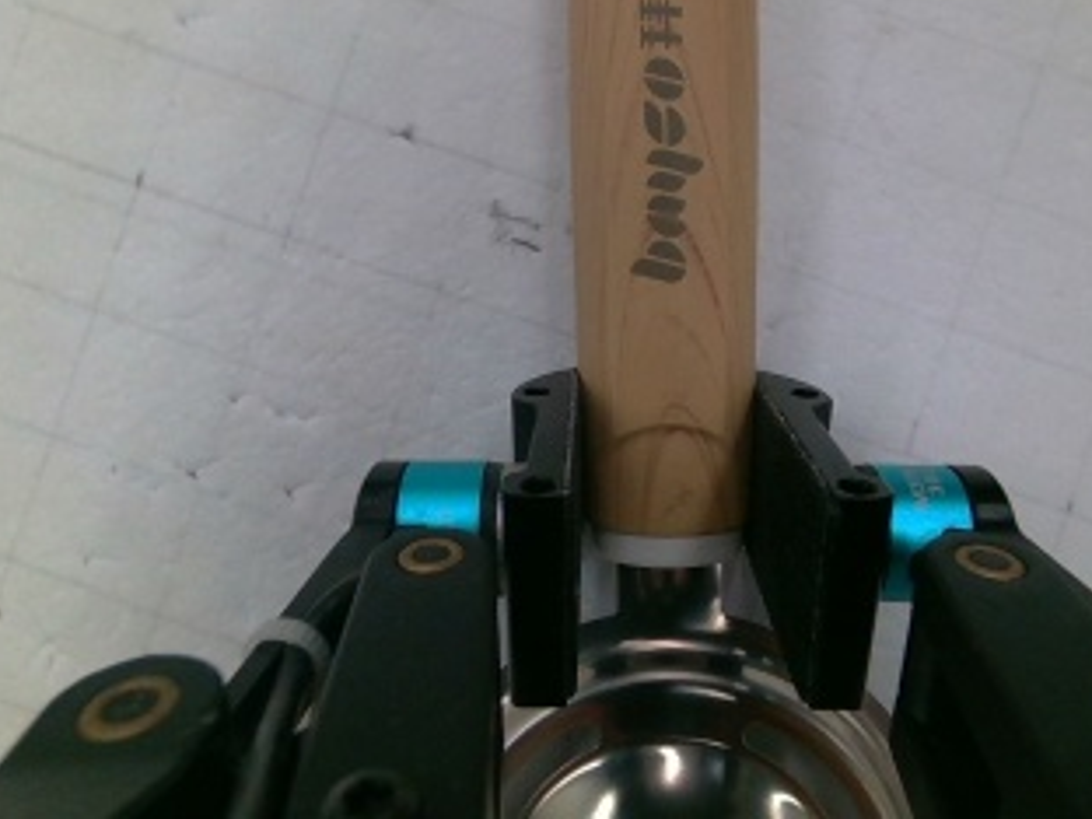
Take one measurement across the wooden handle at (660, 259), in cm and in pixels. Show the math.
Actual size ≈ 1.9 cm
Endpoints: (579, 259), (754, 259)
Apparent size = 754 − 579 = 175 px
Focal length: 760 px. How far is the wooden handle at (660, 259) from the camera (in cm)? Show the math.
Depth = focal length × actual size ÷ apparent size = 760 × 1.9 ÷ 175 = 8.3 cm
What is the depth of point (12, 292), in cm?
11.2
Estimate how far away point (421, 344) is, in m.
0.110
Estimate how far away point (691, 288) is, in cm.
8.0
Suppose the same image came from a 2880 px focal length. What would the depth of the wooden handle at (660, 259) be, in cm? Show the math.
Depth = focal length × actual size ÷ apparent size = 2880 × 1.9 ÷ 175 = 31.3 cm
